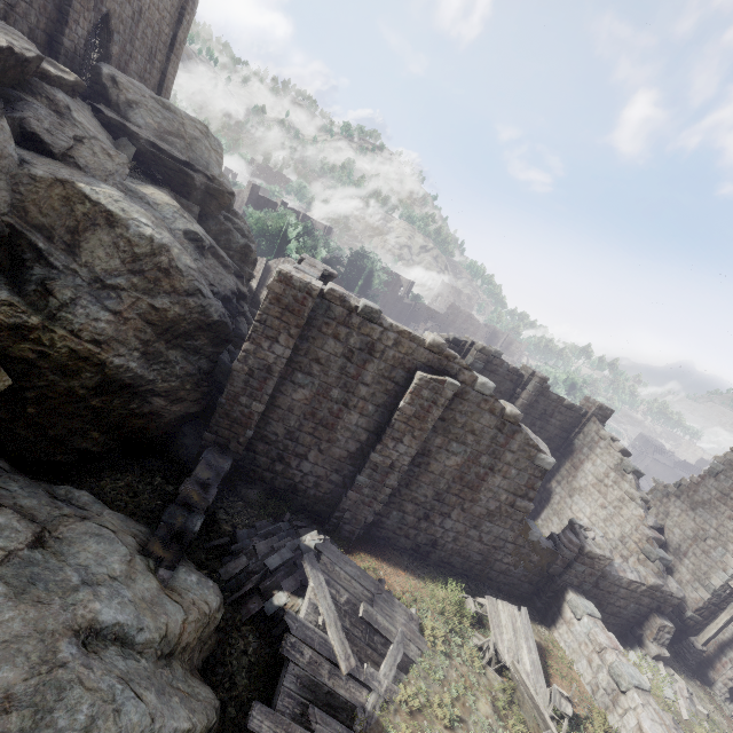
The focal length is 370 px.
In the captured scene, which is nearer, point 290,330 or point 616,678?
point 290,330

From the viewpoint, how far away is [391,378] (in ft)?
37.9

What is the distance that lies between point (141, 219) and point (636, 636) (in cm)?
2386

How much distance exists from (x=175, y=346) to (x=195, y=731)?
8.51 meters

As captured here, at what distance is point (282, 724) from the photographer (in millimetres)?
6641

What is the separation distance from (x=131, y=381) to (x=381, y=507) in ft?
29.3

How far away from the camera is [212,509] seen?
1064cm

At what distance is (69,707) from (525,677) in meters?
11.0

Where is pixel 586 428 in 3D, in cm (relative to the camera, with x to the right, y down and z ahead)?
(1371, 388, 2280)

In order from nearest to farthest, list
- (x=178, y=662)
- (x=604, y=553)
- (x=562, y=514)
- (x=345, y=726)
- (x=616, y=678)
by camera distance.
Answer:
(x=178, y=662) < (x=345, y=726) < (x=616, y=678) < (x=604, y=553) < (x=562, y=514)

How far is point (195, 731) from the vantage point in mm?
5520

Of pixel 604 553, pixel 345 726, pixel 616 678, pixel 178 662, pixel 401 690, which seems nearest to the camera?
pixel 178 662

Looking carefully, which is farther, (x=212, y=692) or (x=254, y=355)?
(x=254, y=355)

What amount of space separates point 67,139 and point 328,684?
15.0m

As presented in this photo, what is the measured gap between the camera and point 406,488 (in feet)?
42.4

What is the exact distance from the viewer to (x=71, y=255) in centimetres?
877

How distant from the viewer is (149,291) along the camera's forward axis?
9773 millimetres

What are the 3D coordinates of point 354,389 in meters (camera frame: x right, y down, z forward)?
(-0.38, 0.74, 11.59)

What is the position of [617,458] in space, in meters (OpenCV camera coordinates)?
(13.73, 5.04, 20.02)

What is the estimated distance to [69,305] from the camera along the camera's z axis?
8.43 metres

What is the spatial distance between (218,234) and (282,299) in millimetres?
11617

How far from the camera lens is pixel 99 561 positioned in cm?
673

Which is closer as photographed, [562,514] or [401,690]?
[401,690]
